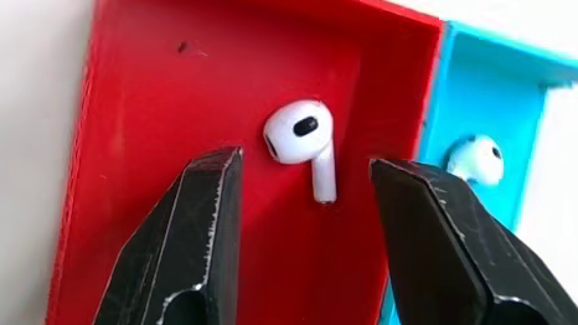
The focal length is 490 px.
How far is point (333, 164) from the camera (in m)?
0.140
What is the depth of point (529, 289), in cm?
6.2
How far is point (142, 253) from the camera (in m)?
0.067
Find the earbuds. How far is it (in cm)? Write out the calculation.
Location: (302, 140)
Edges: (270, 154), (333, 150)
Size in the image = sqrt((333 - 270)^2 + (154 - 150)^2) = 63 px
Physical size ≈ 1.8 cm
Distance = focal length * physical size / size in the image = 490 * 1.8 / 63 = 14.0 cm
